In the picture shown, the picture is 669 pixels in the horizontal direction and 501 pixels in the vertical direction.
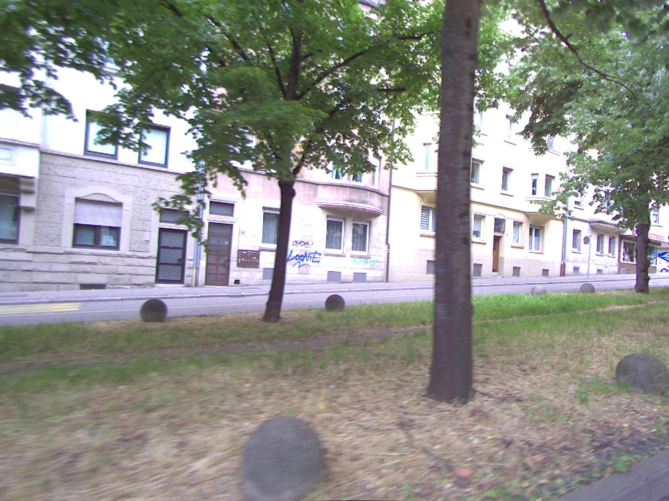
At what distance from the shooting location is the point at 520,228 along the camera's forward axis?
27.4 m

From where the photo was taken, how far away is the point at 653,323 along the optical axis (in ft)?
24.4

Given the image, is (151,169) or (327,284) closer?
(151,169)

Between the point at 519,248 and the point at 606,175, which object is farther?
the point at 519,248

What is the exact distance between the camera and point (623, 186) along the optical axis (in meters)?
9.84

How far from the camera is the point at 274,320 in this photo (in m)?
7.93

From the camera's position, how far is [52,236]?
595 inches

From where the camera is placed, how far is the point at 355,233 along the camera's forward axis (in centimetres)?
2164

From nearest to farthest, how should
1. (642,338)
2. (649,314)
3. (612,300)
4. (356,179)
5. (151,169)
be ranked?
(642,338), (649,314), (612,300), (151,169), (356,179)

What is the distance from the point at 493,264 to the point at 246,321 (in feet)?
73.8

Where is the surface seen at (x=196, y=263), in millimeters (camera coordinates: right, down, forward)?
(-5658, 521, 17375)

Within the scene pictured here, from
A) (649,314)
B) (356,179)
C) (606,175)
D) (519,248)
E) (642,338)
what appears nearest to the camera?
(642,338)

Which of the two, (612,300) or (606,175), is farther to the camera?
(612,300)

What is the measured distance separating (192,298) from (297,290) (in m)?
4.35

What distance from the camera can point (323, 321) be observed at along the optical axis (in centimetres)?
777

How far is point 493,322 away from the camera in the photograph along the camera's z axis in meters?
7.18

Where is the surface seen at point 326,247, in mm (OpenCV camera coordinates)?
(-373, -143, 20383)

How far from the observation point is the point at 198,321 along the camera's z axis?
24.5 ft

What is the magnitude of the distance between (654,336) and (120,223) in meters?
16.5

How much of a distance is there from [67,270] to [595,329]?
16308 millimetres

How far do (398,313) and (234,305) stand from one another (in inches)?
197

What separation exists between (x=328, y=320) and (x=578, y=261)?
30.0 metres

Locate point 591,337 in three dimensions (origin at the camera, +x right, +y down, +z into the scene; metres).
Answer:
(4.02, 1.30, 6.17)
